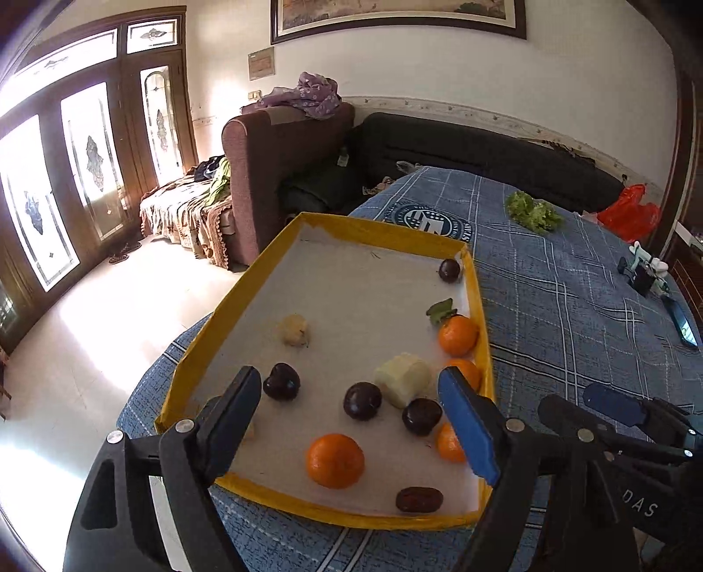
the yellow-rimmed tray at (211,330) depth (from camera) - 202 mm
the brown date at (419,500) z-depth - 130 mm
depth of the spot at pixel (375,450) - 170 mm
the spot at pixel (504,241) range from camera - 390 mm
